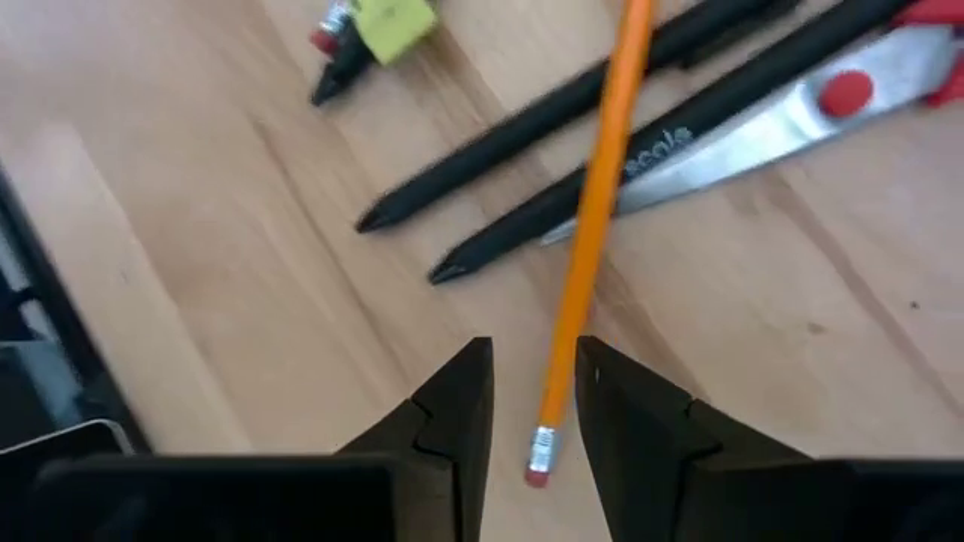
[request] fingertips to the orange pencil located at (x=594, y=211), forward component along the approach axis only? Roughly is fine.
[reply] 0.02 meters
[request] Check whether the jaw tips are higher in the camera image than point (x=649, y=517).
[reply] yes
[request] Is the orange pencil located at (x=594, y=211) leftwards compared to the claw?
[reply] no
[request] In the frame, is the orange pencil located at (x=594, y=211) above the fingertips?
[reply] yes
